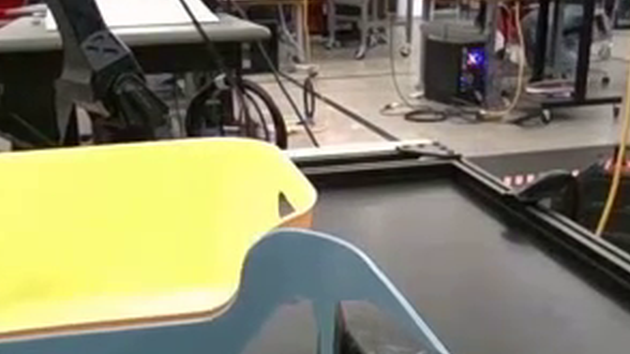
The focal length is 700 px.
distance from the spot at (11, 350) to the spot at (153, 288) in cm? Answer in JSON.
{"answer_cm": 21.8}
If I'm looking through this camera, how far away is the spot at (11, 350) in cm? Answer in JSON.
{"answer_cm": 32.3}
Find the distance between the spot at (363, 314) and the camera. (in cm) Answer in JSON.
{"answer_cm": 9.5}
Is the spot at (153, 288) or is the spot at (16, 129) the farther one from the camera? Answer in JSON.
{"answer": "spot at (16, 129)"}
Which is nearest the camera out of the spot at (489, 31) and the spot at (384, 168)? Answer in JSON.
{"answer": "spot at (384, 168)"}
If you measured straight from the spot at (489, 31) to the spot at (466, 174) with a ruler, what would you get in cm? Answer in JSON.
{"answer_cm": 394.5}
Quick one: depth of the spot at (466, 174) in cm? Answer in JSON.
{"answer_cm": 81.8}
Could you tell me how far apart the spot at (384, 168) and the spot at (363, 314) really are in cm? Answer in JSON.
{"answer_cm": 74.4}
